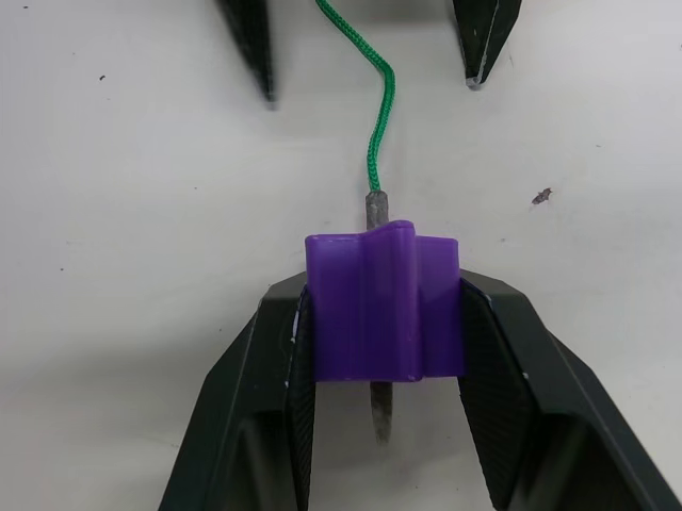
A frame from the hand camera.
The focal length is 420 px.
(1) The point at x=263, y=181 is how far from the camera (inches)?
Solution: I'd say 4.4 in.
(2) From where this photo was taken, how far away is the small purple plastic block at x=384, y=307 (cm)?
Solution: I'd estimate 7.9 cm.
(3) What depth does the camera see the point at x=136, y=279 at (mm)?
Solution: About 101 mm.
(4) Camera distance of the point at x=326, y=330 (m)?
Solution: Around 0.082 m.
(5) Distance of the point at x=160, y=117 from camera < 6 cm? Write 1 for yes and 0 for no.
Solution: 0
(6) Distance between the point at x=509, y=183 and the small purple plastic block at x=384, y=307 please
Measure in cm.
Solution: approx 6.5 cm
